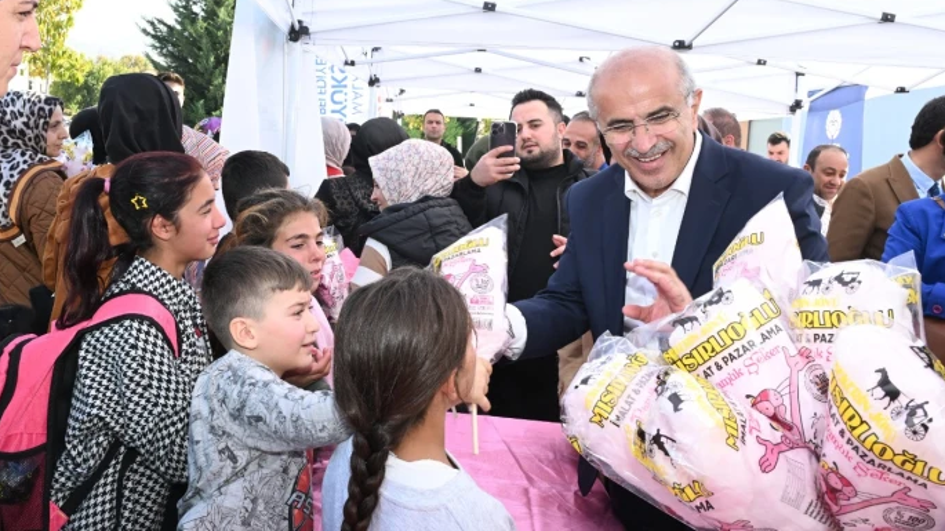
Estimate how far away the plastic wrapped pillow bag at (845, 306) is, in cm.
142.6
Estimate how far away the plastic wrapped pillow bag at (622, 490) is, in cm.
148.3
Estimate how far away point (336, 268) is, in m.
3.331
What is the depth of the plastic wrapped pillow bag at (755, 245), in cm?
167.2
